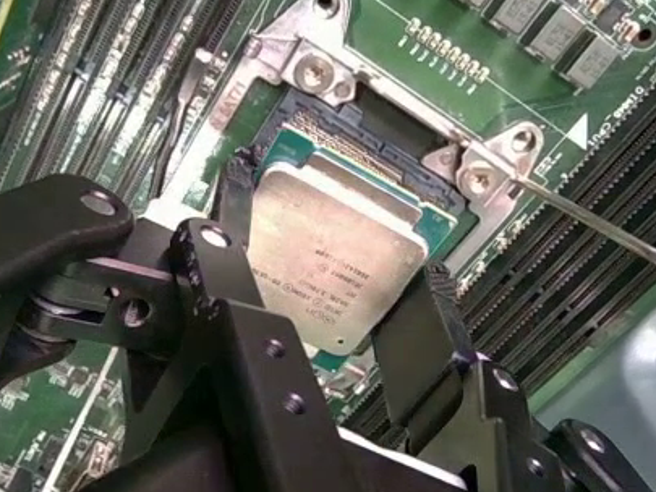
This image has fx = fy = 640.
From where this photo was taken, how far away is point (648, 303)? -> The camera is 178 millimeters from point (648, 303).
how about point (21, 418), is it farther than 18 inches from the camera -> no
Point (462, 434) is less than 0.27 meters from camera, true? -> yes
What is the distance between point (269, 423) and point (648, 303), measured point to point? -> Around 142 millimeters.
